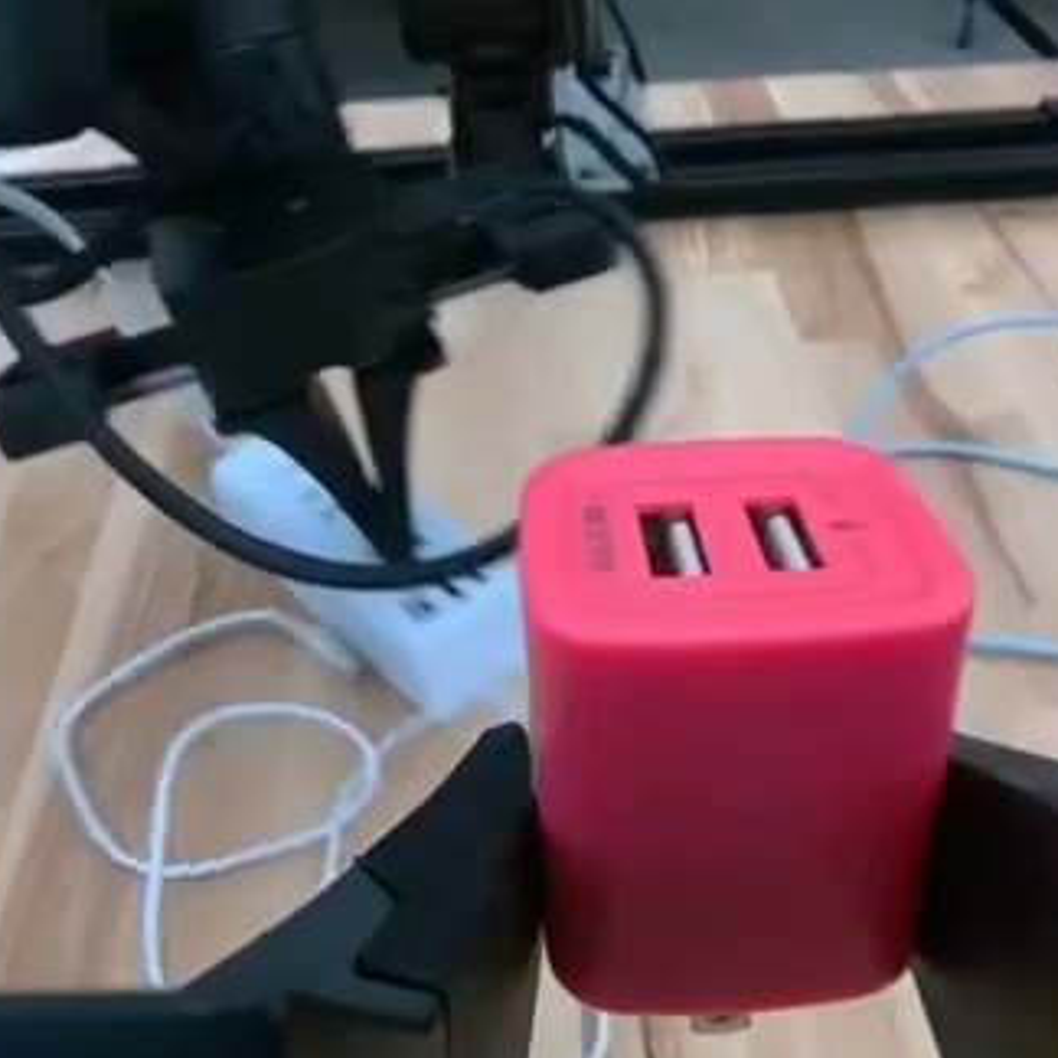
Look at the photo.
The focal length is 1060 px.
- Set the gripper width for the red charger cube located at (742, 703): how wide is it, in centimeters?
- 3 cm
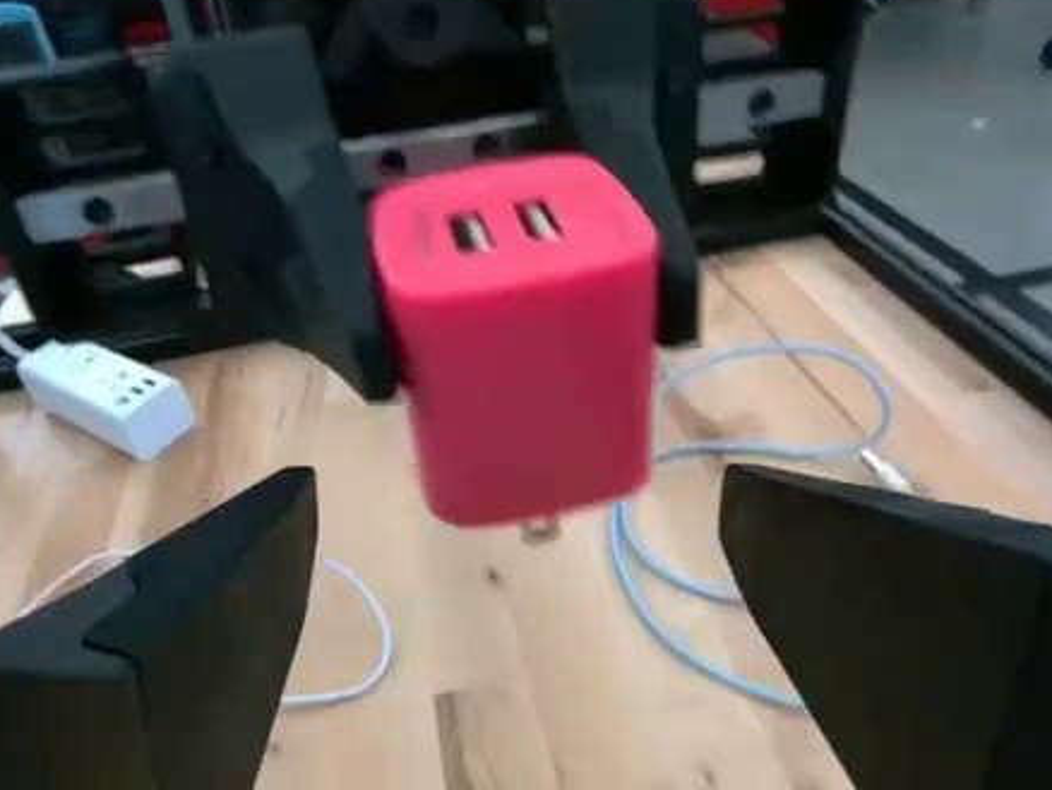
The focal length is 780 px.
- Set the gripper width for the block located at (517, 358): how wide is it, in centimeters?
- 3 cm
